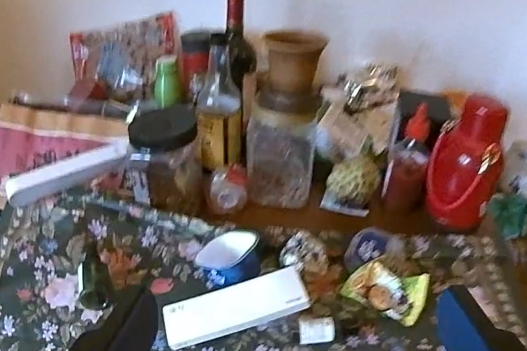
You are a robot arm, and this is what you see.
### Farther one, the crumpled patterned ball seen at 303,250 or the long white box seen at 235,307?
the crumpled patterned ball

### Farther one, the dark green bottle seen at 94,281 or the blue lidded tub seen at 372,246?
the blue lidded tub

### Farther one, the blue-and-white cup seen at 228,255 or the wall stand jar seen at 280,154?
the wall stand jar

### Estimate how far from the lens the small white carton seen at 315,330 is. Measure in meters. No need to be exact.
0.40 m

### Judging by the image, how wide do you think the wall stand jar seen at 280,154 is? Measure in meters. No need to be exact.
0.09 m

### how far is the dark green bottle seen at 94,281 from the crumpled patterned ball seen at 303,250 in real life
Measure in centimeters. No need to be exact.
25 cm

